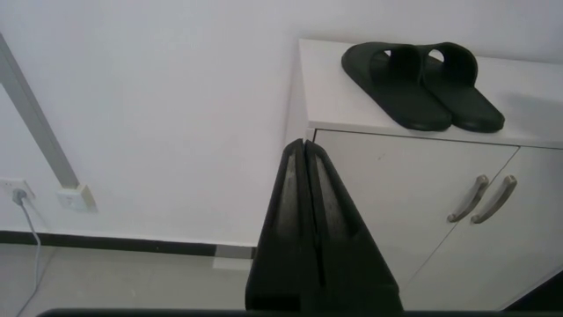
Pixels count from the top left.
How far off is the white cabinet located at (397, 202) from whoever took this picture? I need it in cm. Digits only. 28.2
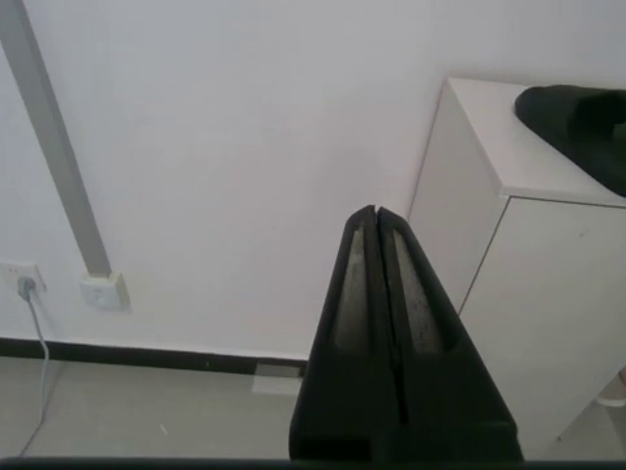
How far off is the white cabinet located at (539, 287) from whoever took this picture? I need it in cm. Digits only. 30.2
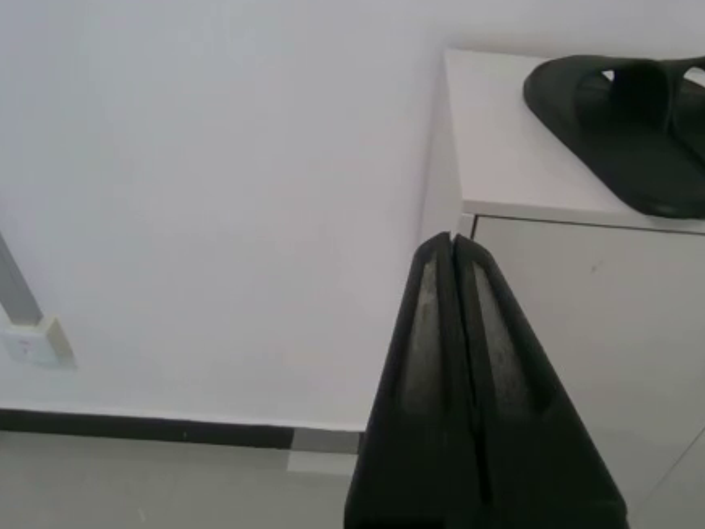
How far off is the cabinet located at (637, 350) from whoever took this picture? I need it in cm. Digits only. 26.5
